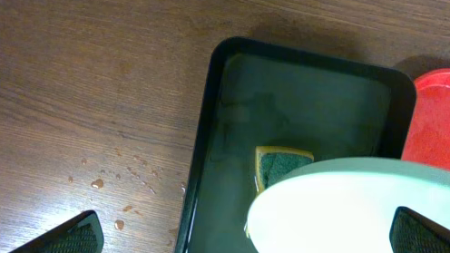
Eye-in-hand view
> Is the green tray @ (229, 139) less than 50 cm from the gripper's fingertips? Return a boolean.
true
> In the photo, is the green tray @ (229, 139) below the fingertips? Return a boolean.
false
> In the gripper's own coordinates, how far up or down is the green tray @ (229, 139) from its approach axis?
down 8.1 cm
